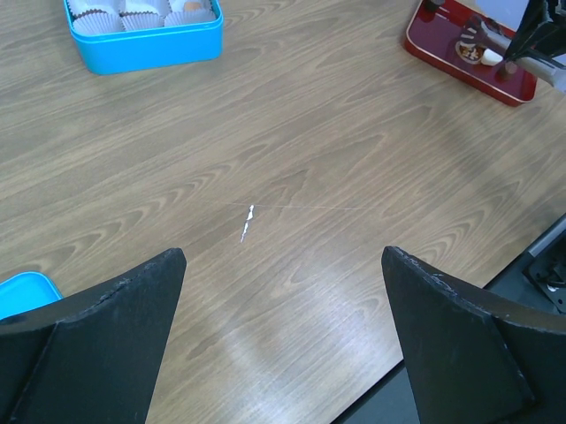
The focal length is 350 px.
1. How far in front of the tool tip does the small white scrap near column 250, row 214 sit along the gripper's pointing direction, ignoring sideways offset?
Close to 18.6 centimetres.
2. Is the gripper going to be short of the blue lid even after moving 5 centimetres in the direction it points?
Yes.
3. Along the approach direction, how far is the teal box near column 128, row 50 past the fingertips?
35.0 centimetres along the approach axis.
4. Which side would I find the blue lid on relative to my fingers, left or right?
Left, that's it.
